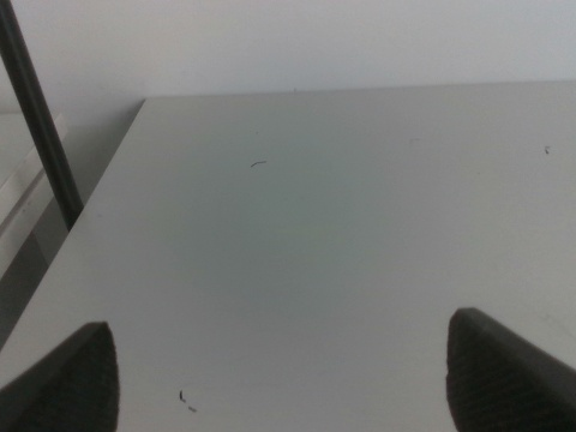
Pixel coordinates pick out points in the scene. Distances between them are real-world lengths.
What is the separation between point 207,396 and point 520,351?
23.7cm

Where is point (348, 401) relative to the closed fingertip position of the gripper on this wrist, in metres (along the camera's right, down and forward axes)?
(0.032, 0.071, 0.176)

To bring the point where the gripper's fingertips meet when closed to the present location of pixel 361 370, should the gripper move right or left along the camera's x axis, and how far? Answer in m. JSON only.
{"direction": "right", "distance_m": 0.041}

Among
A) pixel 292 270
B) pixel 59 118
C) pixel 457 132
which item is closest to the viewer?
pixel 292 270

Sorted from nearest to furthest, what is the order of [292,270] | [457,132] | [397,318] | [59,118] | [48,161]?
[397,318] → [292,270] → [48,161] → [457,132] → [59,118]

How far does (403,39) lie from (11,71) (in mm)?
390

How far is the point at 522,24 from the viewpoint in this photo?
575 mm

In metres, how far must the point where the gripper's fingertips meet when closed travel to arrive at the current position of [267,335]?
0.222

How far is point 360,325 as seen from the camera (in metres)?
0.338

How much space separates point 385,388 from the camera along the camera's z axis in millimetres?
301

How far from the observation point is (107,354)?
109 millimetres

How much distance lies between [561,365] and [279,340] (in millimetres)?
255

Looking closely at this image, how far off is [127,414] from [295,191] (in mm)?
233

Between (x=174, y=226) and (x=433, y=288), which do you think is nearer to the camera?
(x=433, y=288)

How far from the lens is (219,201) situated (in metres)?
0.460

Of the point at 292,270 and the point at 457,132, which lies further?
the point at 457,132

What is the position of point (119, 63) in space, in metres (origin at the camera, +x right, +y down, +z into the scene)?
(-0.192, -0.175, 0.618)

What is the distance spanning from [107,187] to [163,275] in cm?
14.3

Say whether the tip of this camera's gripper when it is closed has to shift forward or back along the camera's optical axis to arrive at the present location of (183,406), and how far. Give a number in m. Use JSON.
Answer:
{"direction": "forward", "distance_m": 0.179}

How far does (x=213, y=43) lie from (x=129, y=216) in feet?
0.816

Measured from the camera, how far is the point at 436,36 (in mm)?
585

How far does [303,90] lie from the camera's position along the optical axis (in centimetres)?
62.9

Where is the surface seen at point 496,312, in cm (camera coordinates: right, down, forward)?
(12.9, 6.0, 34.1)

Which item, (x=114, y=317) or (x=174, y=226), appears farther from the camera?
(x=174, y=226)

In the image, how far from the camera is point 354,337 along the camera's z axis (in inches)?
13.03

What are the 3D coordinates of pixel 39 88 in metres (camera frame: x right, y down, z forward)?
(-0.185, -0.095, 0.401)

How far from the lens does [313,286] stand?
37.0 cm
